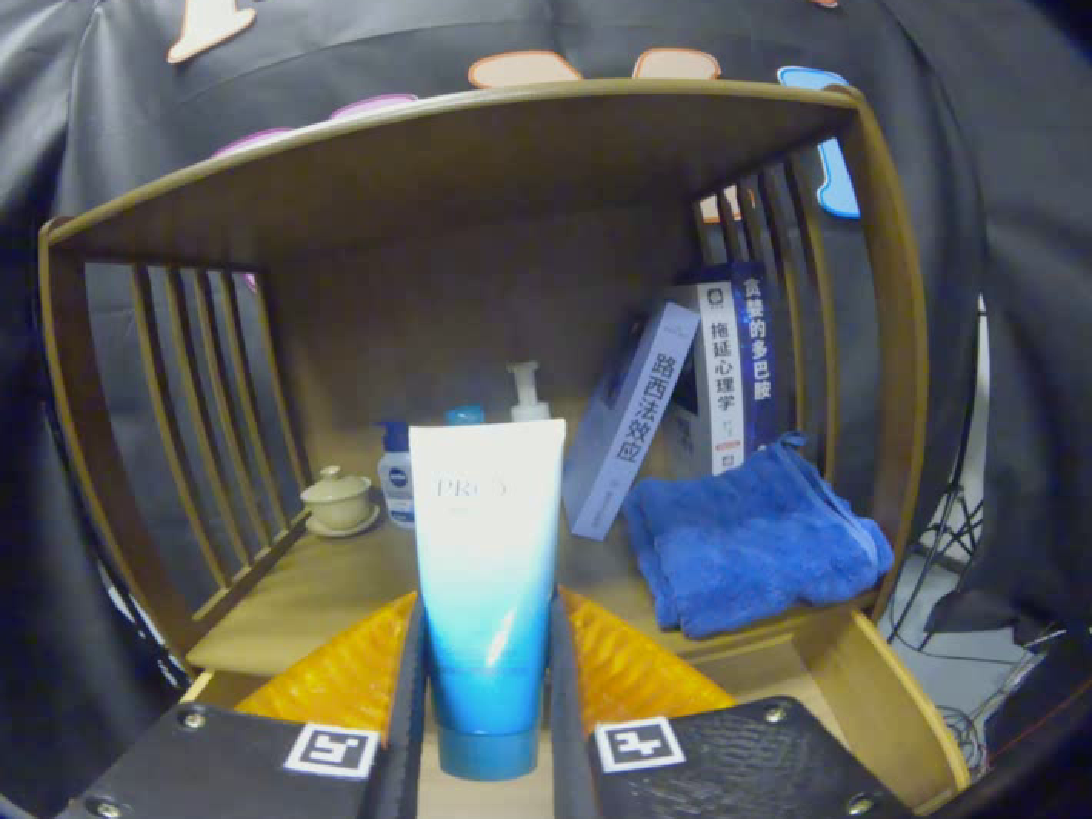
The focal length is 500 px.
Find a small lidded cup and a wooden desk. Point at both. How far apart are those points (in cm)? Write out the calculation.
Small lidded cup: pixel (339, 501), depth ≈ 51.8 cm
Wooden desk: pixel (296, 601), depth ≈ 39.9 cm
Gap across the image ≈ 8.5 cm
Depth gap = 51.8 − 39.9 = 11.9 cm
Total distance = √(gap across the image² + depth gap²) = √(8.5² + 11.9²) = 14.6 cm
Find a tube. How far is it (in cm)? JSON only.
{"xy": [488, 585], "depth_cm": 11.6}
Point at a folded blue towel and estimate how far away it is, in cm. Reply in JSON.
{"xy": [749, 539], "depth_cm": 29.9}
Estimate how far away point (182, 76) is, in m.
0.523
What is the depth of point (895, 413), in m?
0.241
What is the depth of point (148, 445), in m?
0.584
